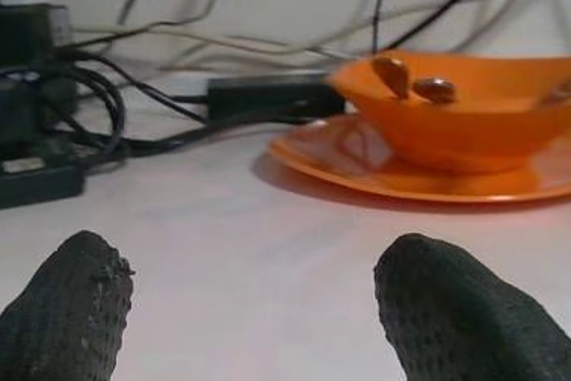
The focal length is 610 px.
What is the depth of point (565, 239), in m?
0.314
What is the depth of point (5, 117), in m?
0.382
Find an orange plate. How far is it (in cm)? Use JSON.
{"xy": [339, 150], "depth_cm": 44.0}
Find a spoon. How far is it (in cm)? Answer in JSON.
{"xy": [391, 71], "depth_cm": 33.3}
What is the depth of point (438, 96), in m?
0.347
